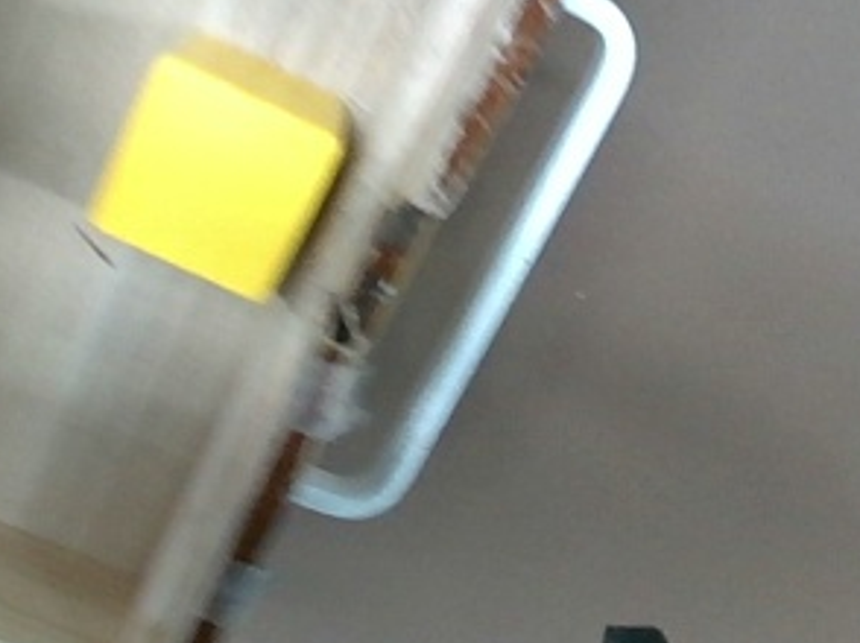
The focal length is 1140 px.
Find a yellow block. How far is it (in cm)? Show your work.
Location: (229, 150)
Edge pixels: (129, 120), (320, 208)
Apparent size = sqrt((320 - 129)**2 + (208 - 120)**2) = 210 px
Physical size ~ 5.2 cm
Depth = focal length * physical size / apparent size = 1140 * 5.2 / 210 = 28.2 cm
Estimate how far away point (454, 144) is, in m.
0.260
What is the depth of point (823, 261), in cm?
45.9
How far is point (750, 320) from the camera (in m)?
0.467
